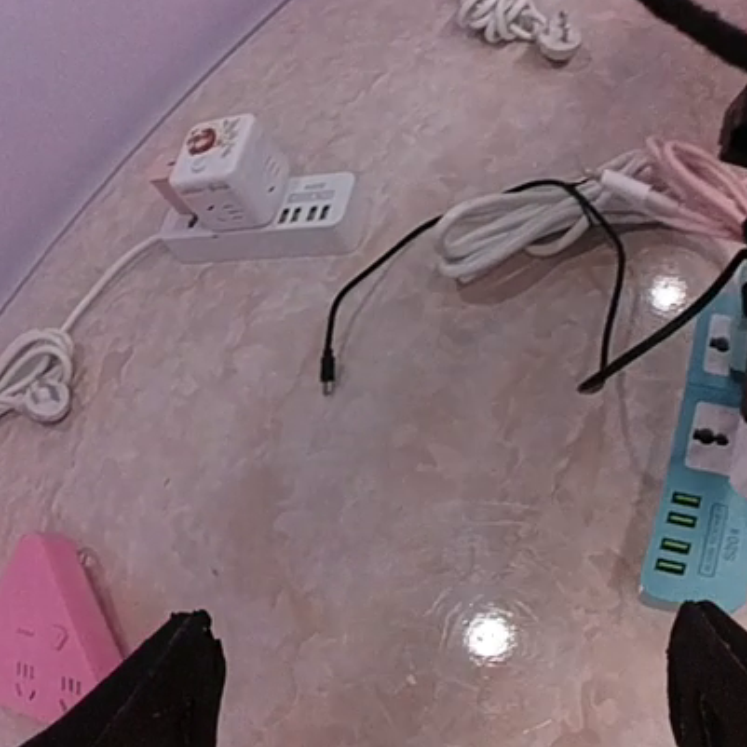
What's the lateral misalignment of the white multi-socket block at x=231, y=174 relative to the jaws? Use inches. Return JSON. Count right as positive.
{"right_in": -4.9}
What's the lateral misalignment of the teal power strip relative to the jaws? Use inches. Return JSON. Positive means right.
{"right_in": 4.5}
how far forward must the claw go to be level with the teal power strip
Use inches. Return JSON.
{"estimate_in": 4.8}
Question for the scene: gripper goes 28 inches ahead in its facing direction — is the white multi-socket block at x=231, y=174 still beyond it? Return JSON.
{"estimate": false}
